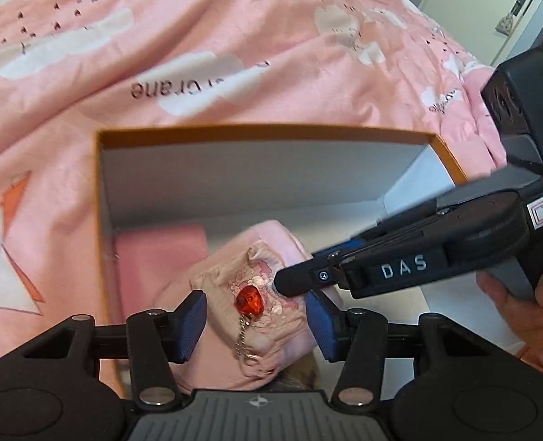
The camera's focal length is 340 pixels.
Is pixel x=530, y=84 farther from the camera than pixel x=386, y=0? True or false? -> false
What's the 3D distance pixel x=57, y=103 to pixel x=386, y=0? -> around 1219 mm
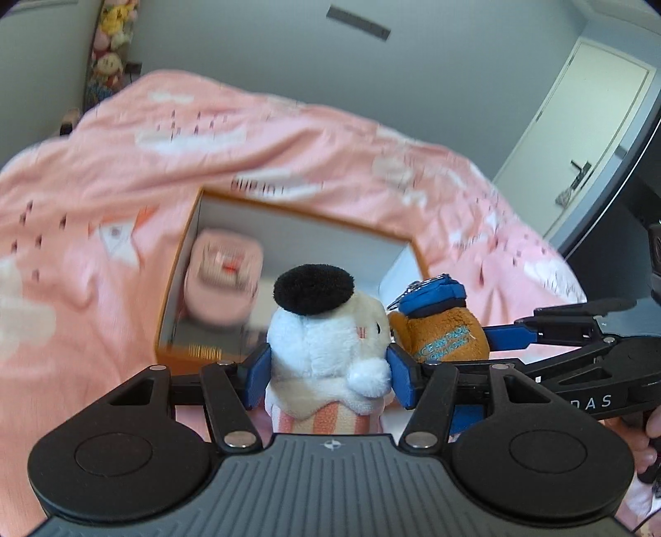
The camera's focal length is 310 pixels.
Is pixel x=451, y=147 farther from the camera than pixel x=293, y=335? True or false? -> true
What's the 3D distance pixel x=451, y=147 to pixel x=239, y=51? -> around 1678 mm
